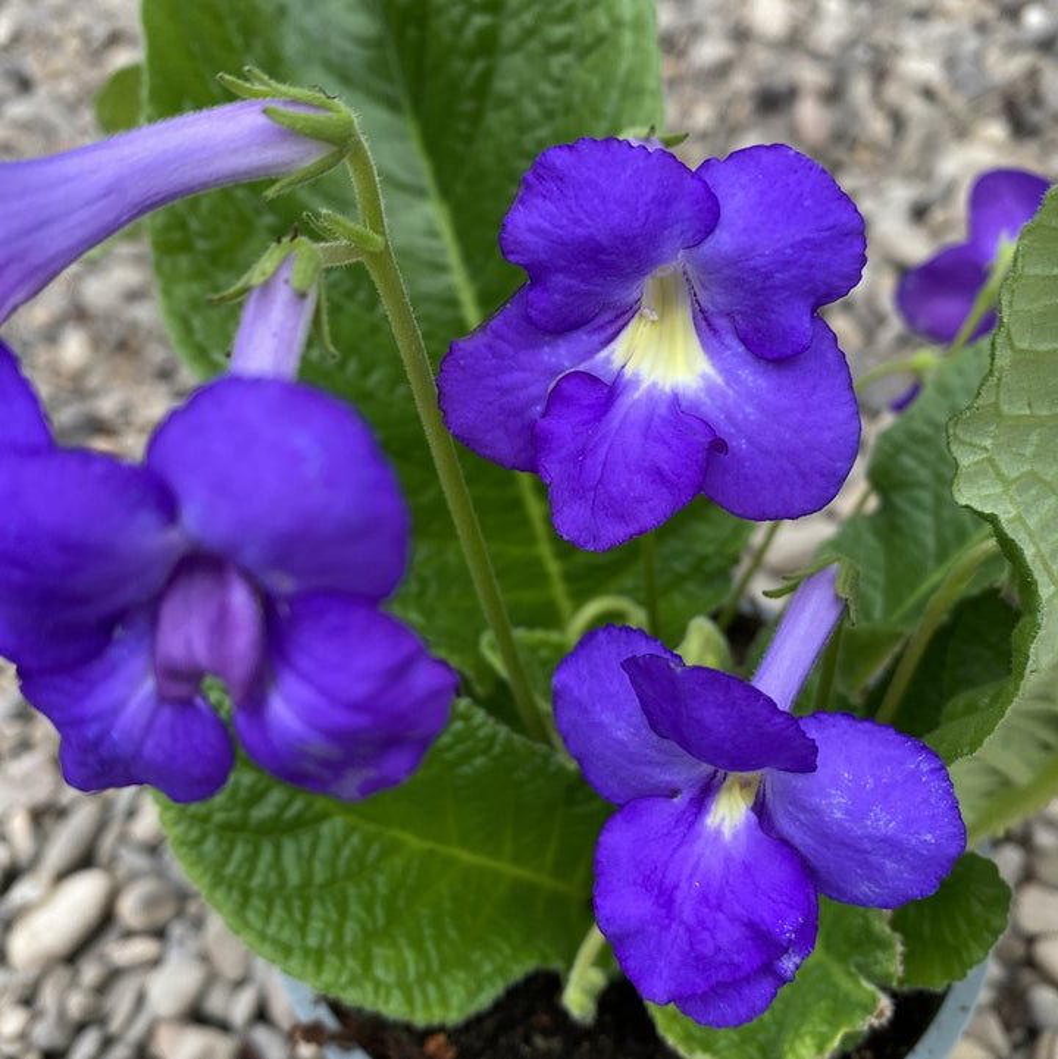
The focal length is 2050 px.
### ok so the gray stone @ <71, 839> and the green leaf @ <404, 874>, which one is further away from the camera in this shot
the gray stone

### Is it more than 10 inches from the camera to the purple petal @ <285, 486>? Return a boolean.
false

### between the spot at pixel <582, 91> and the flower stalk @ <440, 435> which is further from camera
the spot at pixel <582, 91>

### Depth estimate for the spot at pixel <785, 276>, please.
6.9 inches

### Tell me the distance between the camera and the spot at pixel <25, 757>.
12.8 inches

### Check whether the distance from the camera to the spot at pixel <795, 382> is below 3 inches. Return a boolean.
false

